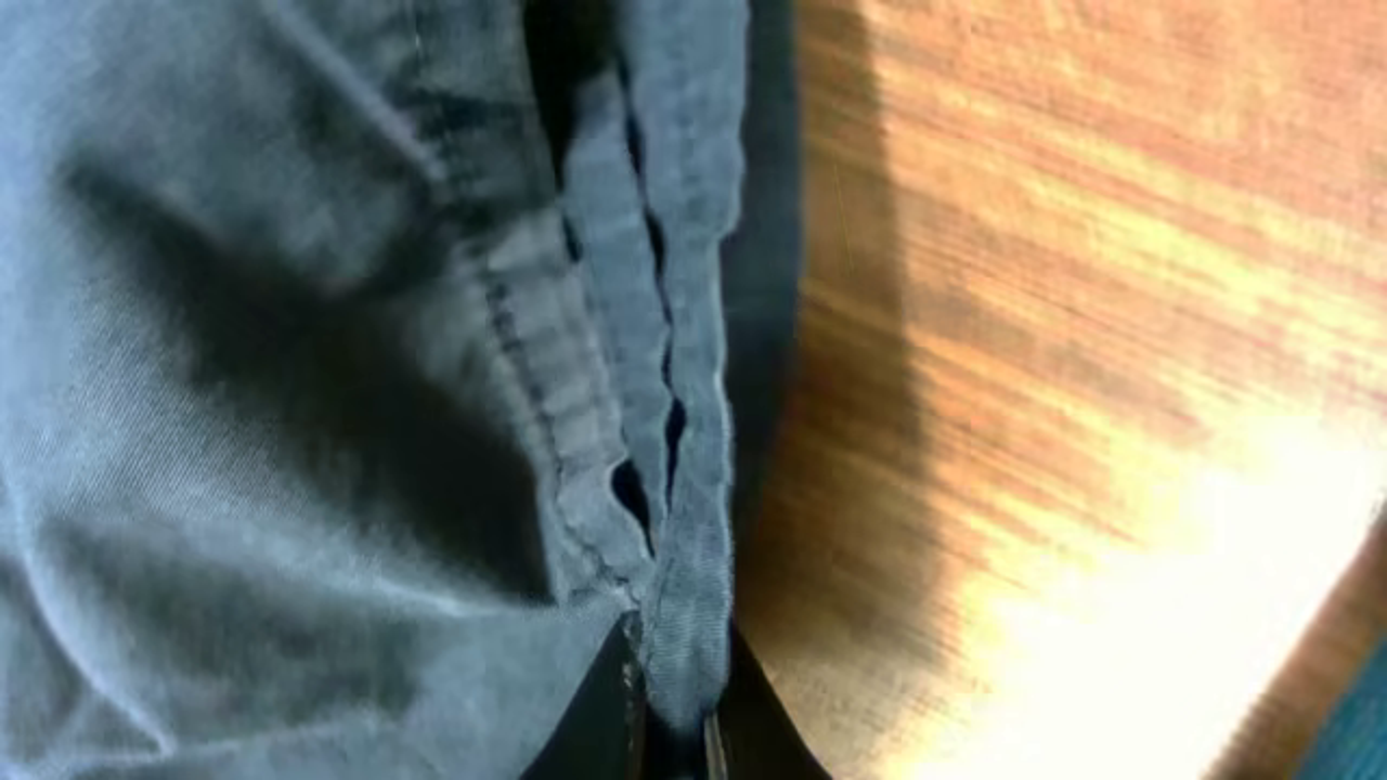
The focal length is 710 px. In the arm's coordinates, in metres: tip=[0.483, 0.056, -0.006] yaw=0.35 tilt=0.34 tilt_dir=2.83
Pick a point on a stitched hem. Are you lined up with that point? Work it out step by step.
Stitched hem: pixel (690, 499)
Going straight down, the gripper lands at: (693, 629)
Error right in the picture ≈ 0.000 m
Error up in the picture ≈ 0.021 m
Picture right, in the arm's axes = (cos(yaw), sin(yaw)) = (cos(0.35), sin(0.35)) = (0.939, 0.343)
Picture up, in the arm's axes = (-sin(yaw), cos(yaw)) = (-0.343, 0.939)
Move = error right × picture right + error up × picture up = 0.000 × (0.939, 0.343) + 0.021 × (-0.343, 0.939) = (-0.007, 0.020) m
New position = tip + move = (0.483, 0.056) + (-0.007, 0.020) = (0.476, 0.076) m
Length of the move = √((-0.007)² + 0.020²) = 0.021 m
Lined up (within 0.02 m)? 0.021 ≥ 0.02, so no
